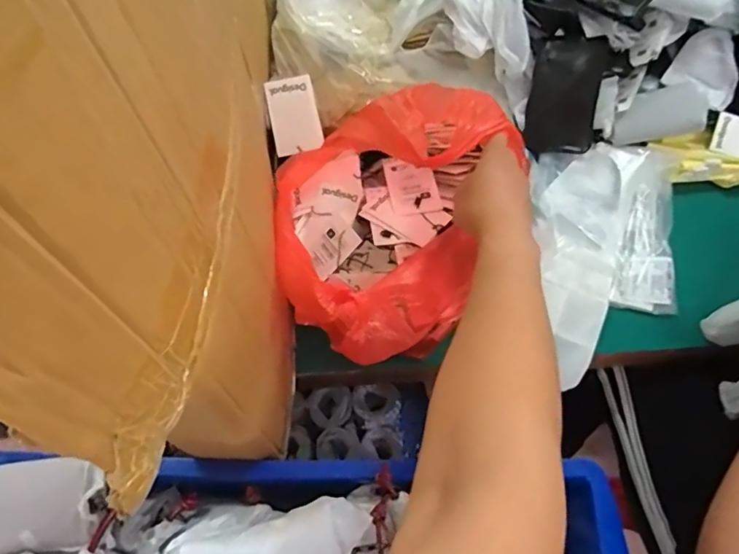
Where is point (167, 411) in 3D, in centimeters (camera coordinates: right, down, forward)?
(-10.5, 7.0, 26.7)

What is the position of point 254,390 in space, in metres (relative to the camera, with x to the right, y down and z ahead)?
(-0.093, 0.092, 0.417)

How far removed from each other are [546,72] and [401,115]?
0.31 meters

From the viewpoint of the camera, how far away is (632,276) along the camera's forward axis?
0.64 m

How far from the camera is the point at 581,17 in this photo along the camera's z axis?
2.202 ft

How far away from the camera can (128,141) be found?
0.23 metres

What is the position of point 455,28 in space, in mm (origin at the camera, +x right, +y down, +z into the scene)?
(111, -322, 666)

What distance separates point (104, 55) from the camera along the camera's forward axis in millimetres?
212

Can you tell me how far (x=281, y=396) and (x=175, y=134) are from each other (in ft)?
0.95

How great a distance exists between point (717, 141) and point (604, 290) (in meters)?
0.30

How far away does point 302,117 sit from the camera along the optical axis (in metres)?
0.66

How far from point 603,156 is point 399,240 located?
34.6cm

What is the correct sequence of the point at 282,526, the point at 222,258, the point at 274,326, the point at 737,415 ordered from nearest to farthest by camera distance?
the point at 222,258 < the point at 282,526 < the point at 274,326 < the point at 737,415

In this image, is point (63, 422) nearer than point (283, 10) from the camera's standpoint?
Yes

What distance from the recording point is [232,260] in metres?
0.36

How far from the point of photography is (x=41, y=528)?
0.42 m

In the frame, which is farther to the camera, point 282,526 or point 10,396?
point 282,526

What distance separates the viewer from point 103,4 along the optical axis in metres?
0.22

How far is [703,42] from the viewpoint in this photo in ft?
2.40

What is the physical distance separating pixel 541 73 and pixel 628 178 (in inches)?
7.33

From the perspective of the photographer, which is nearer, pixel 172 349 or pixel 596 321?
pixel 172 349

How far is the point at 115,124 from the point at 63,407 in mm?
116

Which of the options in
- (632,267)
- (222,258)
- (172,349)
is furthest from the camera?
(632,267)
